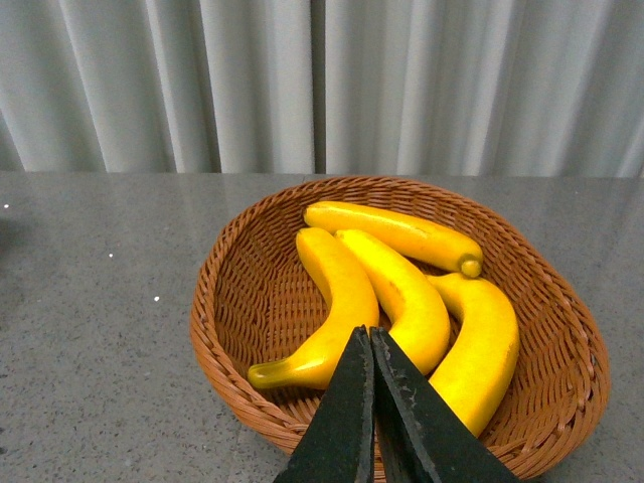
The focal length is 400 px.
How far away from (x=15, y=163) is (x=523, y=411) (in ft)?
2.734

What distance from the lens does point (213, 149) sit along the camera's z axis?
0.683m

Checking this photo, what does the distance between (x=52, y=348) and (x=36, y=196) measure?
0.366 metres

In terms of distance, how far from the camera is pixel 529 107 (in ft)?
2.052

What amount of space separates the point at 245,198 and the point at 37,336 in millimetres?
310

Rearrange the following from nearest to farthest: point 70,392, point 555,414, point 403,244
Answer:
point 555,414 → point 70,392 → point 403,244

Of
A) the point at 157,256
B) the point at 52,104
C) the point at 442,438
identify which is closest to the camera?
the point at 442,438

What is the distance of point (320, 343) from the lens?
263 mm

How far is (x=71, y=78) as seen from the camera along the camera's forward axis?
632 millimetres

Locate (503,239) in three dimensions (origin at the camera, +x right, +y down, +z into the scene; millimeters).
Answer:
(158, -6, 349)

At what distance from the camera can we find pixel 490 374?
234mm

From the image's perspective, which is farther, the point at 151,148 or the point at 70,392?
the point at 151,148

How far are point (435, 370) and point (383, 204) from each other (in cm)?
21.8

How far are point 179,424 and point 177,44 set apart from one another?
21.18 inches

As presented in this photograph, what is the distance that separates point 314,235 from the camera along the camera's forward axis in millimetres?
377

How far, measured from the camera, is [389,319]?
32.6 centimetres

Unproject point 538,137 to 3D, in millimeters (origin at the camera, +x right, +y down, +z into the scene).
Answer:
(351, -177, 645)

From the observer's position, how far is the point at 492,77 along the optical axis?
1.917 ft

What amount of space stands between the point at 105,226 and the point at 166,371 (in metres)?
0.275

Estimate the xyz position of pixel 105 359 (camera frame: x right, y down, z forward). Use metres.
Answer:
(-0.168, 0.088, 0.308)

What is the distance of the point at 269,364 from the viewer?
250 millimetres

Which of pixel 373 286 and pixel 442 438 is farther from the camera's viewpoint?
pixel 373 286

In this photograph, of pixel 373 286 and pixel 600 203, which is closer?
pixel 373 286
